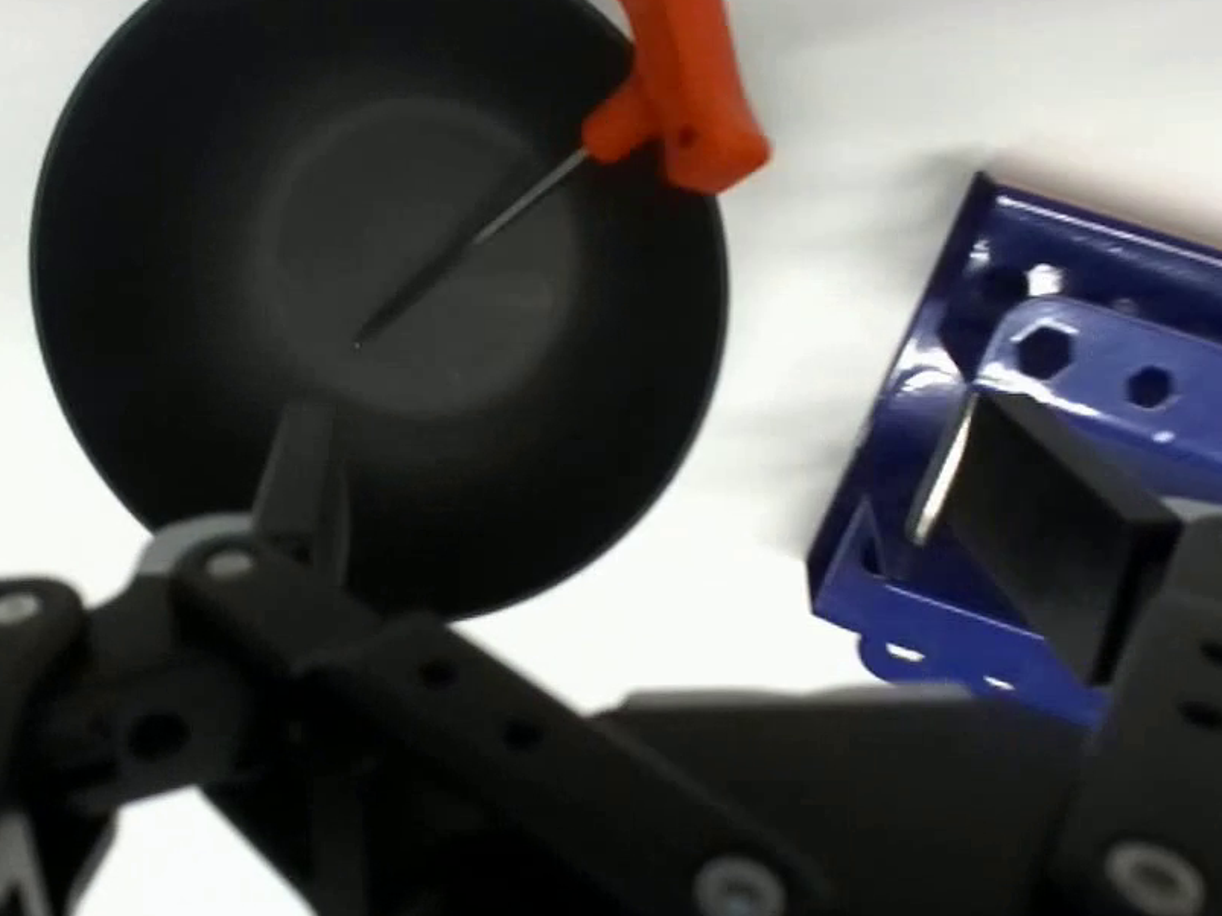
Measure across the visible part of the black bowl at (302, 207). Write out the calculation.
True size ≈ 18.7 cm
Opposite edges: (49, 147), (717, 371)
Size in the image = √((717 - 49)² + (371 - 147)²) = 705 px
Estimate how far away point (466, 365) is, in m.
0.358
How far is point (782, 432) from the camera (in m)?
0.341
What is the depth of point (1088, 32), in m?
0.294
